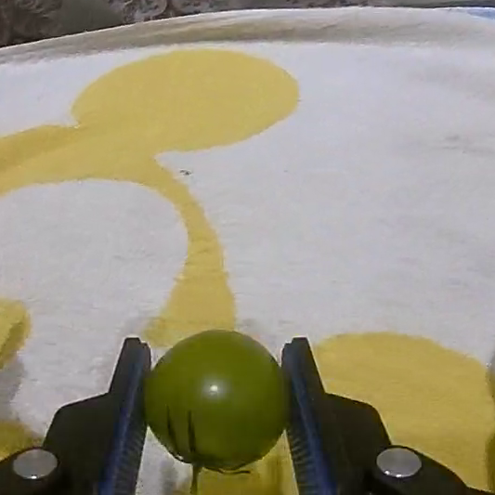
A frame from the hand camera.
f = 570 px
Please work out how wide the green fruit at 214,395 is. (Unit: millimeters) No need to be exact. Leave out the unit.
28
